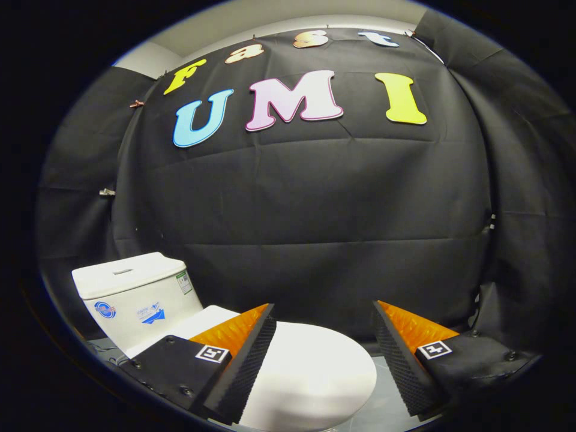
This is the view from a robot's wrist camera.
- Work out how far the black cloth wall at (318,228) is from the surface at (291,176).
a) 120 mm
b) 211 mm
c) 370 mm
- b
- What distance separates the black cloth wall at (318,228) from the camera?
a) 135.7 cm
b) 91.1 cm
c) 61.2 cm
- c
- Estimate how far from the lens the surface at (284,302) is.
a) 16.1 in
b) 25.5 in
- b
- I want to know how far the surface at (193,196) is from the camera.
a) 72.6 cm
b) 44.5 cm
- a
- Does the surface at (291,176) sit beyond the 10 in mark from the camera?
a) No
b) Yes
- b
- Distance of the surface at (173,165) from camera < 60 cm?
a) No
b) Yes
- a
